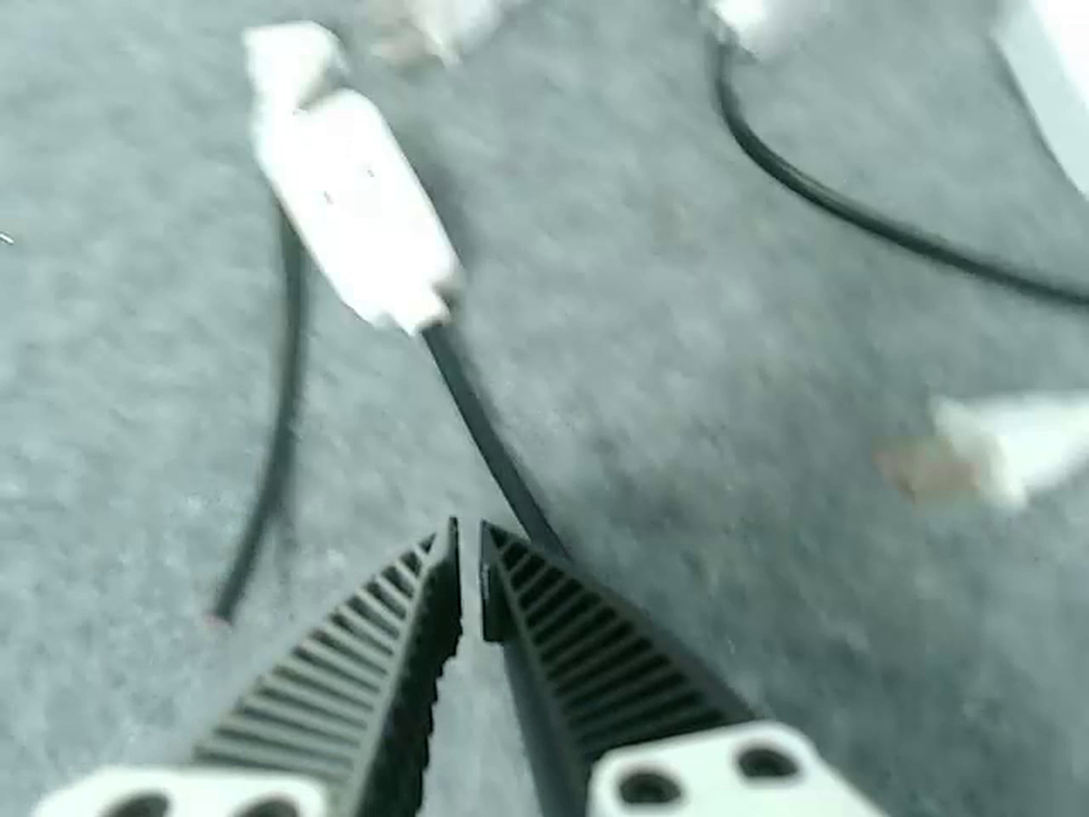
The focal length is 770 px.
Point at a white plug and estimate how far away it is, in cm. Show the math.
Pixel: (358, 205)
Opposite edges: (284, 210), (397, 146)
Span in pixels = √((397 - 284)² + (210 - 146)²) = 130 px
Physical span ≈ 3.1 cm
Distance = focal length × physical span / span in pixels = 770 × 3.1 / 130 = 18.4 cm
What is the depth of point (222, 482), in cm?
19.1
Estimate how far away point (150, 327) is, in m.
0.21
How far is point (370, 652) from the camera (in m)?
0.09
